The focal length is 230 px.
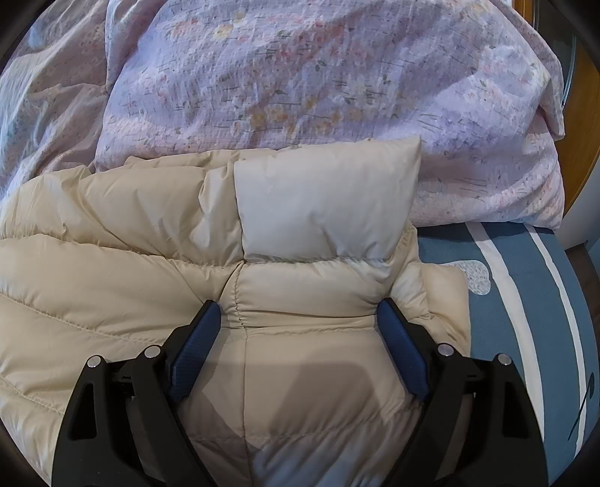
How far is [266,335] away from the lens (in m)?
0.101

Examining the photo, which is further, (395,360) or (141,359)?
(395,360)

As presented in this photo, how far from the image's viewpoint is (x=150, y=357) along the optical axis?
64mm

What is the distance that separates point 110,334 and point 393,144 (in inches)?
6.13

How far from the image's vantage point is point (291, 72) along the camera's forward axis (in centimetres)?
9.9

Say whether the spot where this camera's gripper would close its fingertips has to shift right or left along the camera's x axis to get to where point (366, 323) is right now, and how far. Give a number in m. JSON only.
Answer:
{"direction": "right", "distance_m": 0.032}

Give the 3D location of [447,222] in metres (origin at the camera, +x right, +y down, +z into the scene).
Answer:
(0.113, -0.015, 0.149)

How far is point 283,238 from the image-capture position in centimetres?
9.4

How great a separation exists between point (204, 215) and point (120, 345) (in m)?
0.076

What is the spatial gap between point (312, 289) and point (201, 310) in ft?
0.167

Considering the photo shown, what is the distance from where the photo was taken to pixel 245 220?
0.096m

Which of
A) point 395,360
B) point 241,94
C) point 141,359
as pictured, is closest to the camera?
point 141,359

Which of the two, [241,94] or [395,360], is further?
[241,94]

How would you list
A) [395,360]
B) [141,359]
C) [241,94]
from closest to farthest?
1. [141,359]
2. [395,360]
3. [241,94]

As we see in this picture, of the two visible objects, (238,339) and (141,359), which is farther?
(238,339)

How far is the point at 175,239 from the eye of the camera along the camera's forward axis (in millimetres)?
98

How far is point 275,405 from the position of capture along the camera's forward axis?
0.250 feet

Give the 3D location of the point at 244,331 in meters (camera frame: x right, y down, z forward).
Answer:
(-0.026, 0.043, 0.103)

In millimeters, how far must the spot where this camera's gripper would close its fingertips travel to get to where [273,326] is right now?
28

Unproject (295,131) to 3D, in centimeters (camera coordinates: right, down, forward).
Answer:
(-0.2, -6.5, 12.5)

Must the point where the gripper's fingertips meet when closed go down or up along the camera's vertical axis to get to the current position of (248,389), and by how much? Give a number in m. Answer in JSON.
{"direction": "down", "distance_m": 0.025}

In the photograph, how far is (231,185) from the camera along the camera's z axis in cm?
9.6

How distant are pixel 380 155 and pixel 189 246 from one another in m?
0.092

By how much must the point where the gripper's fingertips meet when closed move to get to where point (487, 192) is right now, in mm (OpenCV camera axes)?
(145, -75, 3)

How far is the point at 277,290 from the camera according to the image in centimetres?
9.9

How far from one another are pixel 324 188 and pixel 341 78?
0.071 metres

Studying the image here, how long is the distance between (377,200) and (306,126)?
69mm
